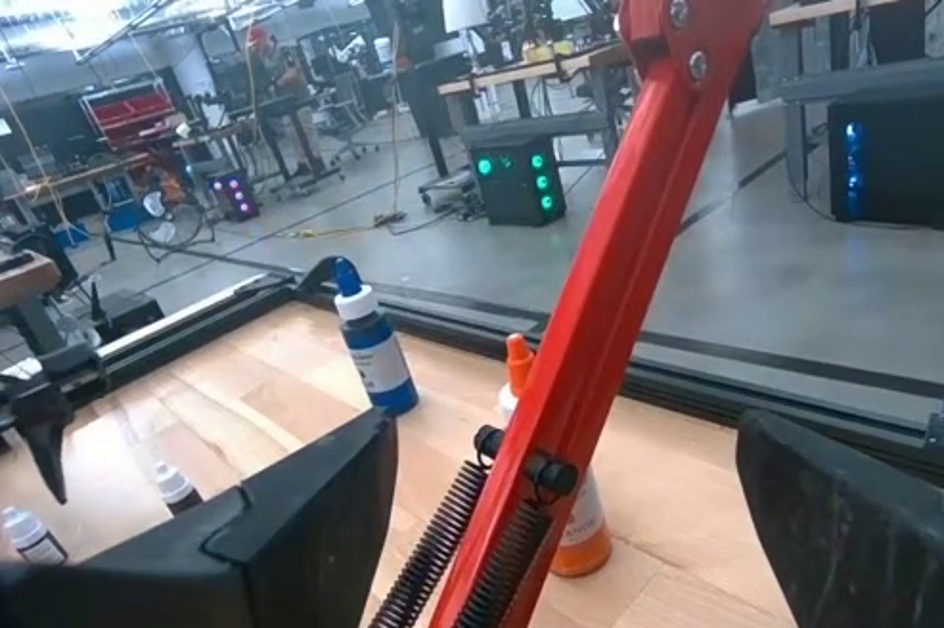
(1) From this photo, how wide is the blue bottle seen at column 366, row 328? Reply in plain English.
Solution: Edge to edge, the blue bottle seen at column 366, row 328 spans 1.3 inches.
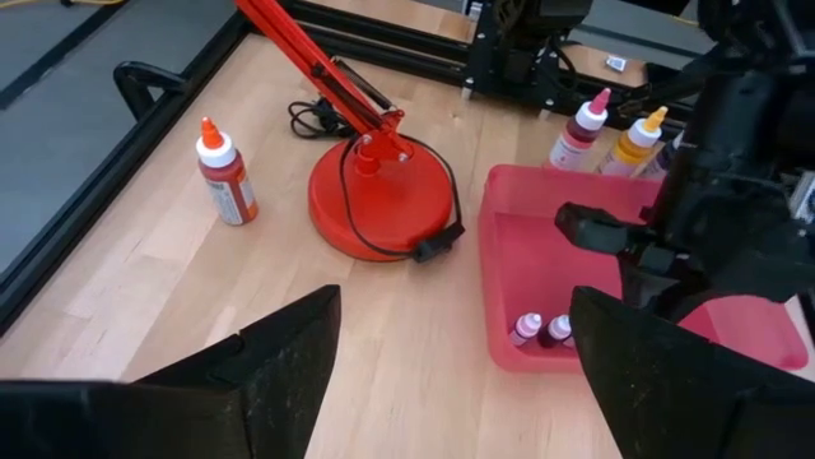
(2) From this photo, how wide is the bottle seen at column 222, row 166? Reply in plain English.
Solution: Edge to edge, the bottle seen at column 222, row 166 spans 1.3 inches.
